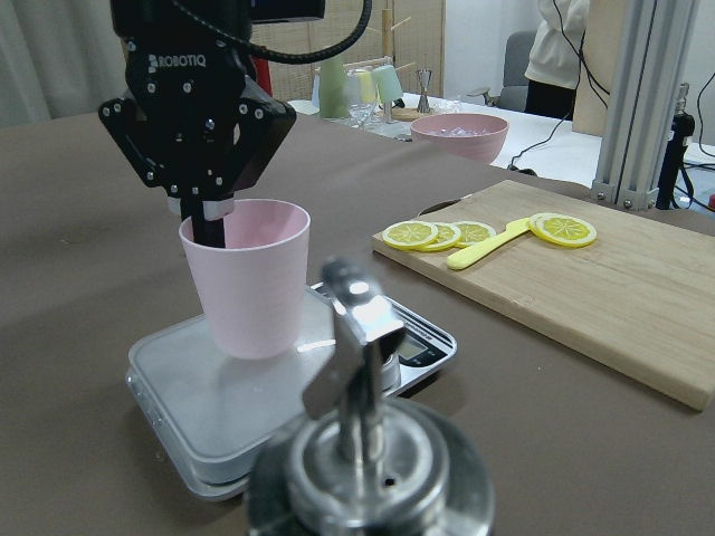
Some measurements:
Which is the more distant of the spot at 167,208 and the spot at 687,304?
A. the spot at 167,208
B. the spot at 687,304
Answer:
A
Could you estimate how far the spot at 366,120 is from the camera?
A. 1.17 m
B. 0.54 m
C. 0.24 m
D. 0.11 m
Answer:
A
From the camera, how far is the spot at 297,423?
A. 0.12 m
B. 0.25 m
C. 0.56 m
D. 1.21 m
Answer:
A
What's the range from the camera to the spot at 551,404?
A. 0.12 m
B. 0.21 m
C. 0.58 m
D. 0.35 m
Answer:
D
Depth estimate for the spot at 488,386, please.
A. 0.25 m
B. 0.36 m
Answer:
B
How far is the spot at 58,142 from where the picture was taken?
A. 1.04 m
B. 0.45 m
C. 0.69 m
Answer:
A
